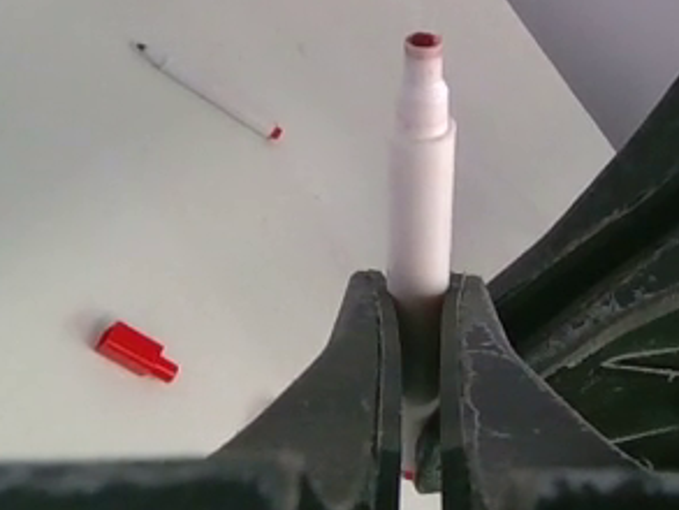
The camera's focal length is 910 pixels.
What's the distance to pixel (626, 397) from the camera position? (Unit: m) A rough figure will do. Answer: The camera is 0.16m from pixel (626, 397).
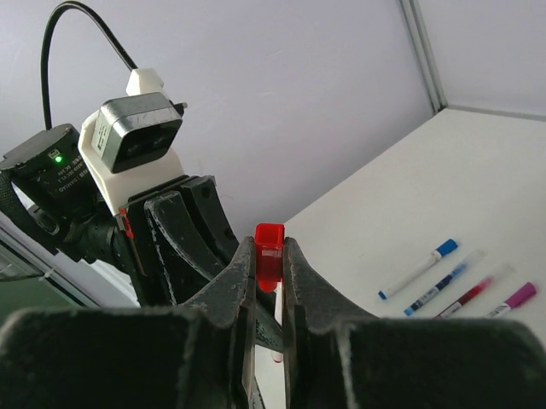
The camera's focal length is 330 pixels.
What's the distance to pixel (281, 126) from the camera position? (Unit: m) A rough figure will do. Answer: The camera is 0.80m from pixel (281, 126).
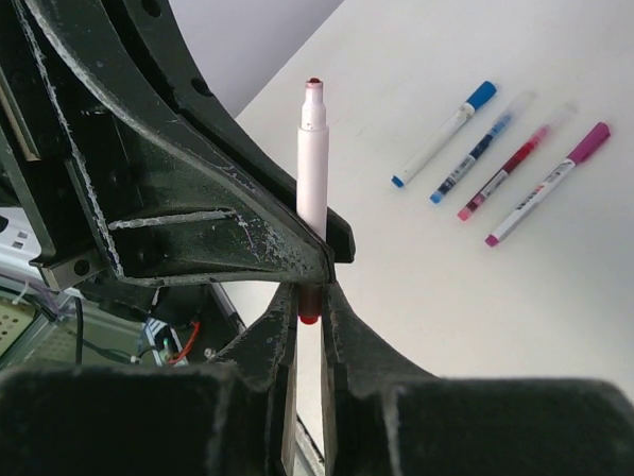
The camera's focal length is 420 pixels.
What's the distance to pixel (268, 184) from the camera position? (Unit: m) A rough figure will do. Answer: The camera is 0.14m from pixel (268, 184).
